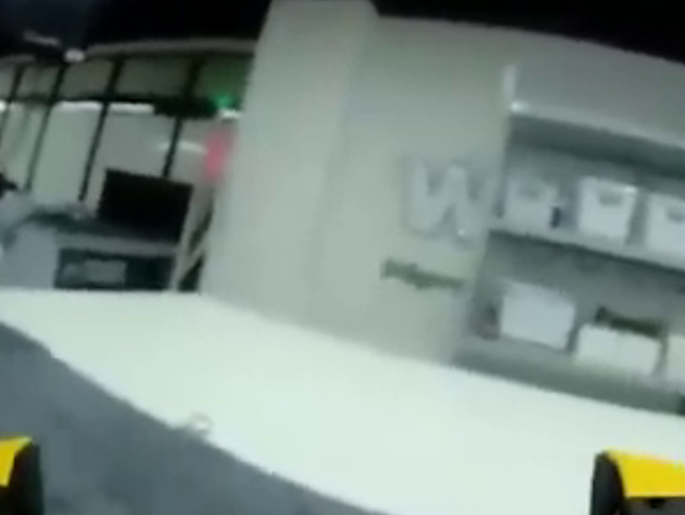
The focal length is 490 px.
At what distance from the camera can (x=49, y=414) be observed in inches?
15.03

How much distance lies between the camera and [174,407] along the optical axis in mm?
510

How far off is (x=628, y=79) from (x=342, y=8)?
6.186 feet

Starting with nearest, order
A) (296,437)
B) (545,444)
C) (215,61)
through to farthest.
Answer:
(296,437)
(545,444)
(215,61)

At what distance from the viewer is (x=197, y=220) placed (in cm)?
290.1

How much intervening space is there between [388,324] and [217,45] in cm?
252.7

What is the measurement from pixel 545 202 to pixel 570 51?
1.18m

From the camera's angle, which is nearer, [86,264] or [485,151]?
[86,264]

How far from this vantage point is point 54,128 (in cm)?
418.6

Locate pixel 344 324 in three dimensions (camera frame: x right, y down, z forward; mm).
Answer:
(17, 407, 2963)

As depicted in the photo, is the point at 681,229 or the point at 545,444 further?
the point at 681,229

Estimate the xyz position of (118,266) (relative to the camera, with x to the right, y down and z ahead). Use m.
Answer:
(-1.258, 0.063, 2.569)

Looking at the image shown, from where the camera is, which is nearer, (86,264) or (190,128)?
(86,264)

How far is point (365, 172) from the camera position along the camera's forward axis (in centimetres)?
297.9

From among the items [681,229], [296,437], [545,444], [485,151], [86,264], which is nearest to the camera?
[296,437]

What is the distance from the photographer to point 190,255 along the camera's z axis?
2.91 m

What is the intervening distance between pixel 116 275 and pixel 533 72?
2.76m

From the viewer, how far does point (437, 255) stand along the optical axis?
2.83m

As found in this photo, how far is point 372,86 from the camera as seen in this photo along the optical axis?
9.833 ft

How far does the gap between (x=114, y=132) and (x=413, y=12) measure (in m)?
2.82

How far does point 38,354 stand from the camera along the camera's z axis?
513mm

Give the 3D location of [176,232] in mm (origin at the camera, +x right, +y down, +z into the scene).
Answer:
(-1070, -158, 3045)

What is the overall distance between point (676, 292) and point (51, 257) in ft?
11.09
